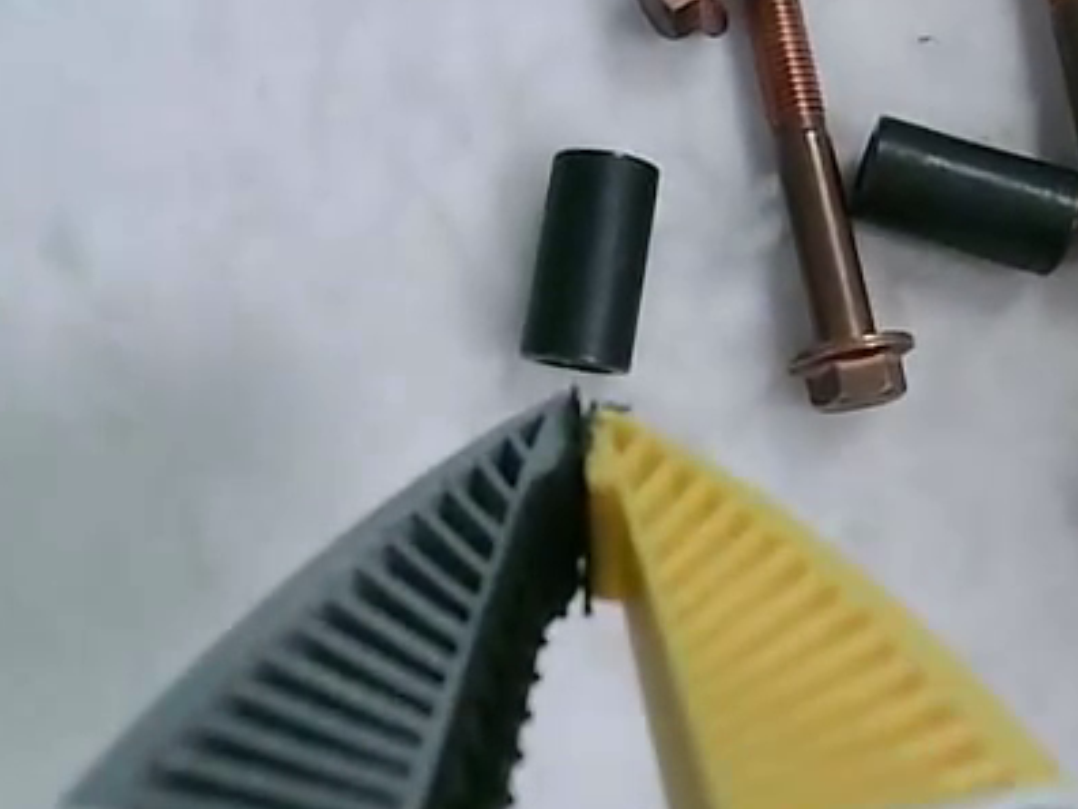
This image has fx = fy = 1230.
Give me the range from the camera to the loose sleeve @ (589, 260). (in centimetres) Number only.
19.1

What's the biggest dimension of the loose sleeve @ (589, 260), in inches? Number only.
1.4

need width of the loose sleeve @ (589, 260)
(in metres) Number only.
0.017

